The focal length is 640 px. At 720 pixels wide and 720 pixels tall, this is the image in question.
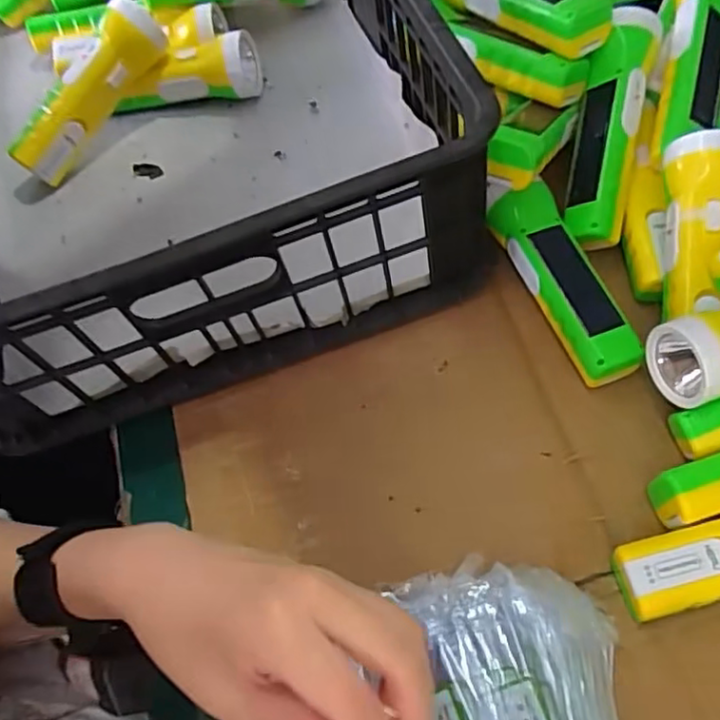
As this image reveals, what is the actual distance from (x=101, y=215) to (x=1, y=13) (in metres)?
0.331

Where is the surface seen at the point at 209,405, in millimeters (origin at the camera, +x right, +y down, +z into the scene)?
(-107, 34, 467)

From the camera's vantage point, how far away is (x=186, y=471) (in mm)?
443

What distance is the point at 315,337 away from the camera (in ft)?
1.566

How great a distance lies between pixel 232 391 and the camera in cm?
46.9

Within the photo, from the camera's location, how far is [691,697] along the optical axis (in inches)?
12.60

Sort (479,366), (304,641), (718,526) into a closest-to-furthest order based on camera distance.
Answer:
1. (304,641)
2. (718,526)
3. (479,366)

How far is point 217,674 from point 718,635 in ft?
0.907

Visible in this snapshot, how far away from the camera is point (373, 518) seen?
406 millimetres

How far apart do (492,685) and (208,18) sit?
63.8 cm

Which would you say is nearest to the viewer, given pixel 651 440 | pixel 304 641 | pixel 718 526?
pixel 304 641

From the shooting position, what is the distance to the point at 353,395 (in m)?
0.455

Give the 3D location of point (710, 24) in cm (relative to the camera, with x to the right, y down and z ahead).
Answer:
(25.5, -24.3, 47.6)

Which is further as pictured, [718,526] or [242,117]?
[242,117]

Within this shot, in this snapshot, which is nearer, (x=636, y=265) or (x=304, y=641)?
(x=304, y=641)

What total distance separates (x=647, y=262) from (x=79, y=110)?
488mm

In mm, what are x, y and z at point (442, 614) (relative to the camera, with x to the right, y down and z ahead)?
(47, 145, 350)

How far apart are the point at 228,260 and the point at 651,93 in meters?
0.358

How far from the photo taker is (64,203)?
0.605 meters

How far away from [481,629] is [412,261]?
239 millimetres

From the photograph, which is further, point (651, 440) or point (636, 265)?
point (636, 265)

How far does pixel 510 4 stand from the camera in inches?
19.85

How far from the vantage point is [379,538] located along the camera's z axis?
39.8 centimetres
